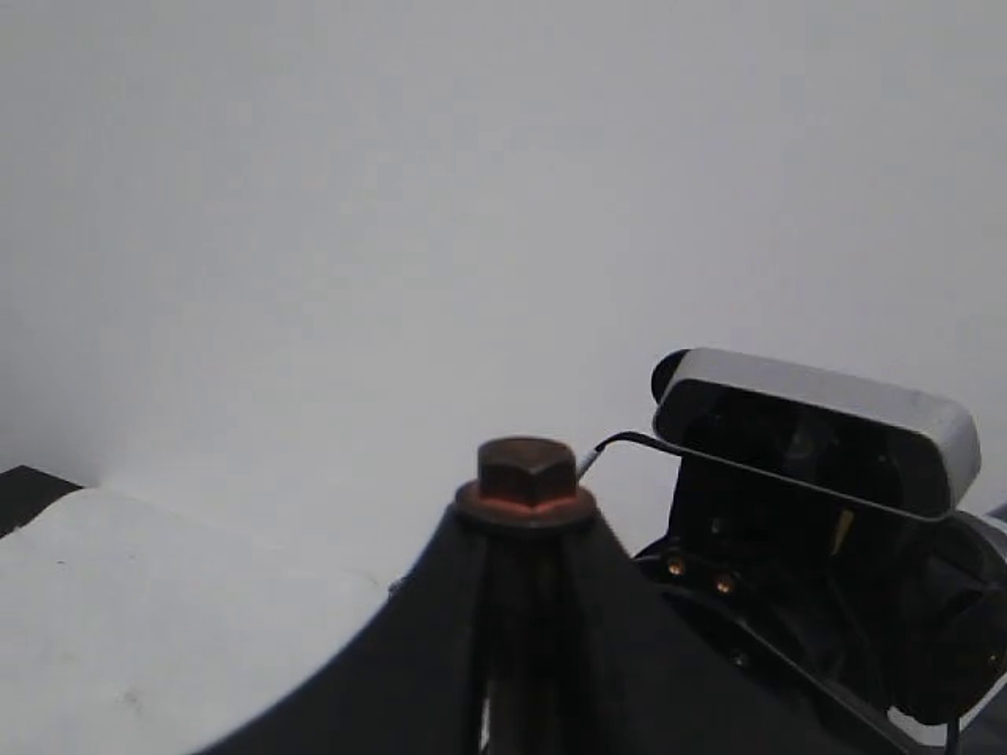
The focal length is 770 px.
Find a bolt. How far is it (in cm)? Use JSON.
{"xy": [529, 472], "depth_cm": 10.1}
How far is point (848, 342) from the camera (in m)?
0.52
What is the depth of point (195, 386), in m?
0.65
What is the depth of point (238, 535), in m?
0.70
